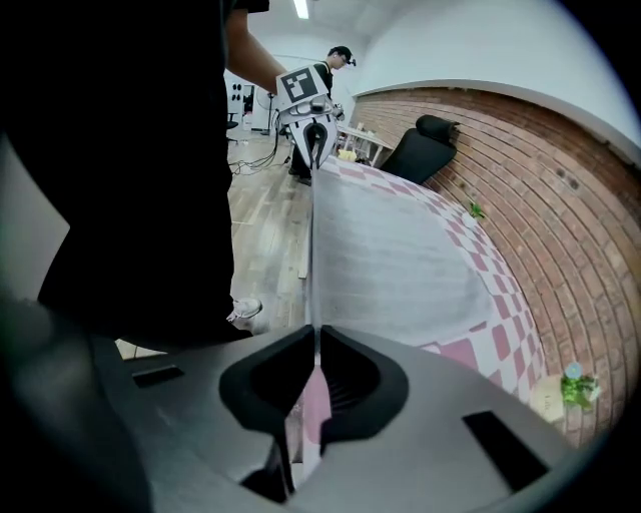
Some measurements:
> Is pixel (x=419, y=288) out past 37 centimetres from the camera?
no
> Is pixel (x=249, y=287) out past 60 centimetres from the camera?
yes
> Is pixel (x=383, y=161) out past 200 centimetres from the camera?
no
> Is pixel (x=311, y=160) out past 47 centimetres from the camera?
no
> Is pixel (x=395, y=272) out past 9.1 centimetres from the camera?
yes
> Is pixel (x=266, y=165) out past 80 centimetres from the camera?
yes
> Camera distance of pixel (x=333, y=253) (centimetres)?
17.4 centimetres
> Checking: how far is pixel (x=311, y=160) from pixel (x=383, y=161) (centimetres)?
149.7 centimetres
